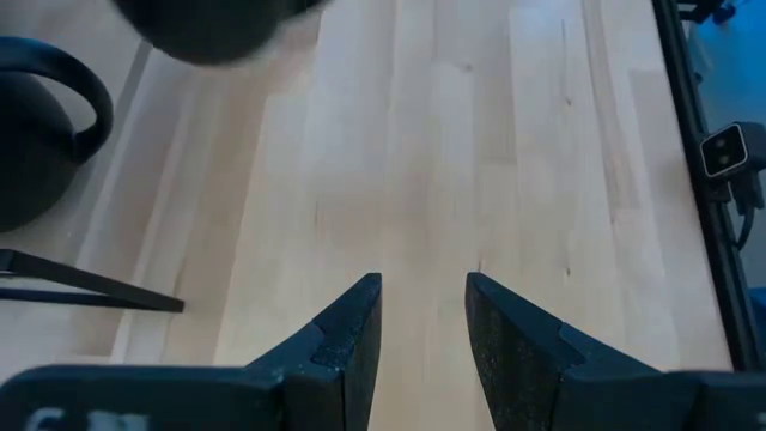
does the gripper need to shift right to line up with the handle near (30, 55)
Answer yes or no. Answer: No.
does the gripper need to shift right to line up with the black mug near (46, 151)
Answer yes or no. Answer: No.
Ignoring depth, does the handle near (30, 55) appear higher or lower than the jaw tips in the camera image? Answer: Higher.
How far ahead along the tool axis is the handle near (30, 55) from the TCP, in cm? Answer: Approximately 9.0 centimeters.
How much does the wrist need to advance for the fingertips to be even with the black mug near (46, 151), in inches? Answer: Approximately 4.4 inches.
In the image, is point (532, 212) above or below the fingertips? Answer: Above.
